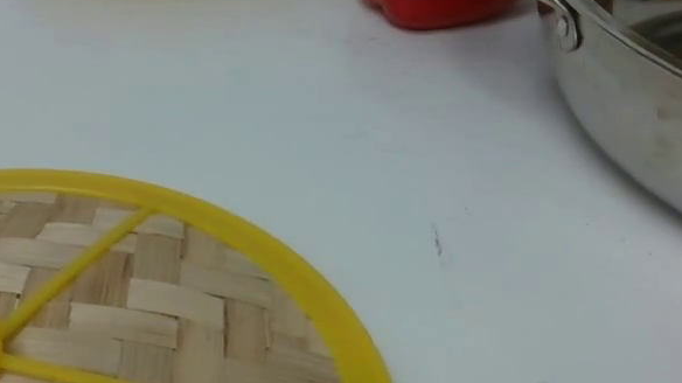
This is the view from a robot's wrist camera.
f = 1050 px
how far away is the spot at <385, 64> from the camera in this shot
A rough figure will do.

45 centimeters

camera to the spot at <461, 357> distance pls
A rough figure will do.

32 centimeters

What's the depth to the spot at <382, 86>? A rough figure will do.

44 centimeters

